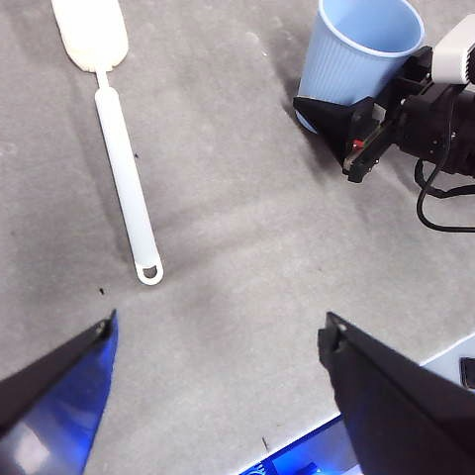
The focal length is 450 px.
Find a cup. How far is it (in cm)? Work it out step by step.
Location: (355, 63)
Endpoints: (311, 38), (405, 59)
Size in pixels = sqrt((405 - 311)^2 + (59 - 38)^2) = 96 px
Actual size: about 7.7 cm
Depth = focal length * actual size / size in pixels = 450 * 7.7 / 96 = 36.1 cm
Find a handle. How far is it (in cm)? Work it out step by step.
Location: (107, 98)
Endpoints: (104, 86), (153, 284)
Size in pixels = sqrt((153 - 104)^2 + (284 - 86)^2) = 204 px
Actual size: about 17.0 cm
Depth = focal length * actual size / size in pixels = 450 * 17.0 / 204 = 37.5 cm
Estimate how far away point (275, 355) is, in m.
0.34
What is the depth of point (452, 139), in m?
0.32
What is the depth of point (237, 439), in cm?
31.3
